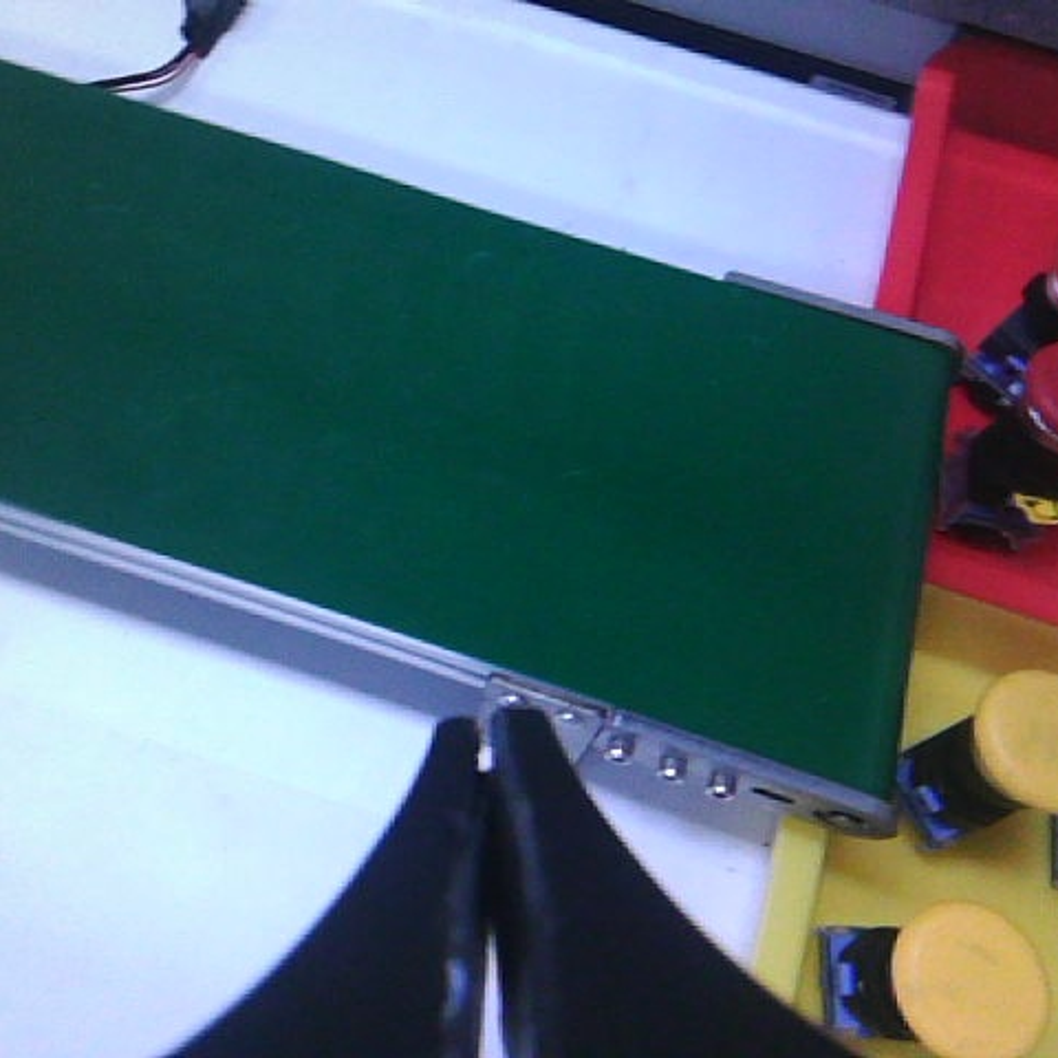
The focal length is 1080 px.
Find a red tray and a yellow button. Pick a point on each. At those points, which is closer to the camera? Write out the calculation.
Red tray: pixel (1032, 144), depth ≈ 47.4 cm
Yellow button: pixel (968, 975), depth ≈ 26.2 cm
Comparison: 26.2 < 47.4
Answer: yellow button
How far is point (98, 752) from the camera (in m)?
0.342
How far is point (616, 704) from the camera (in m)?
0.290
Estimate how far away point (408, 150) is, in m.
0.453
